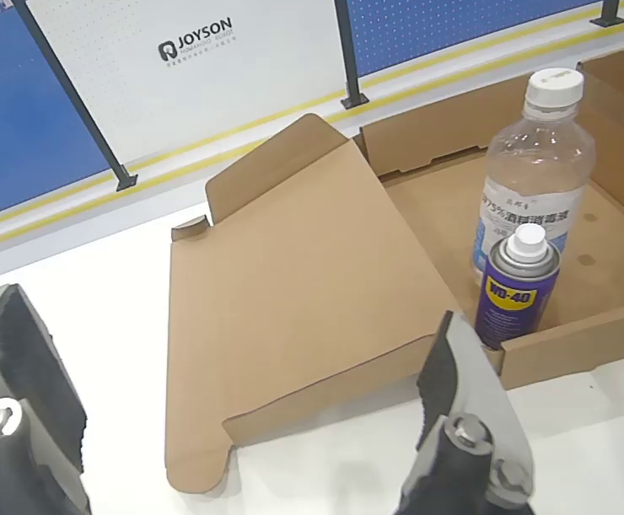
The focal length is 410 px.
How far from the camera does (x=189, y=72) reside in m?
2.19

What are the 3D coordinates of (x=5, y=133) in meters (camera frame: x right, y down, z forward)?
(-1.768, -0.744, 2.092)

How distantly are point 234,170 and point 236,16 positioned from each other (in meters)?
1.96

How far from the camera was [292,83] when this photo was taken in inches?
94.29

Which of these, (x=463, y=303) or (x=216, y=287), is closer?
(x=463, y=303)

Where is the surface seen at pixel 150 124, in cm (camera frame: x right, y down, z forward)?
(-94.2, -79.4, 230.9)

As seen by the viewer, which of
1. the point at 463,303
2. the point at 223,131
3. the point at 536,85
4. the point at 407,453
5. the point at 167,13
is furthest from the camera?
the point at 223,131

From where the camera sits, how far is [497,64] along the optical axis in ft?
8.07

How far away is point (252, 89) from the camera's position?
2.35m

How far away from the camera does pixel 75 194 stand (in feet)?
7.99

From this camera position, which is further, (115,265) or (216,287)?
(115,265)

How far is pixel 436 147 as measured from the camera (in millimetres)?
525

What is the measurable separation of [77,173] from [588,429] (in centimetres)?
273.7

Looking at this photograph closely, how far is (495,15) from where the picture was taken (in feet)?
8.01

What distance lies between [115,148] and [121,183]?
0.21 meters

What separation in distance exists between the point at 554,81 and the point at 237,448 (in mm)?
342

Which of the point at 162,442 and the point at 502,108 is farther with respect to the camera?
the point at 502,108

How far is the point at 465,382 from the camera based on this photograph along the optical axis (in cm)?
10.0

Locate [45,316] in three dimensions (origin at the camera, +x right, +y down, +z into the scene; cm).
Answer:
(-35.6, 7.8, 48.5)

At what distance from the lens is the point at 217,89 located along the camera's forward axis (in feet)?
7.54

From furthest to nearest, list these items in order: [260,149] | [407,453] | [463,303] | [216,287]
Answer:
[260,149], [216,287], [463,303], [407,453]

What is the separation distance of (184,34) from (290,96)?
683 millimetres

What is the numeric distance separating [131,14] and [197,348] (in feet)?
7.14
